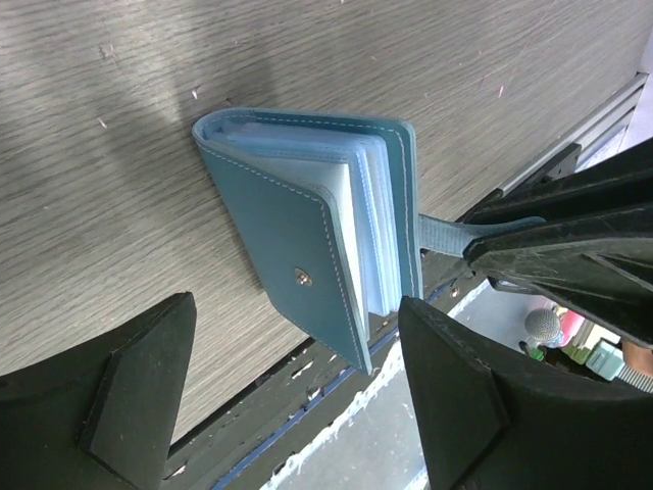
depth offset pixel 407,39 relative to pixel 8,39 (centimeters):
11.6
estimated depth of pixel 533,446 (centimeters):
6.6
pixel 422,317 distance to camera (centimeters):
12.4
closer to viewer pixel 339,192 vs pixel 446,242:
pixel 339,192
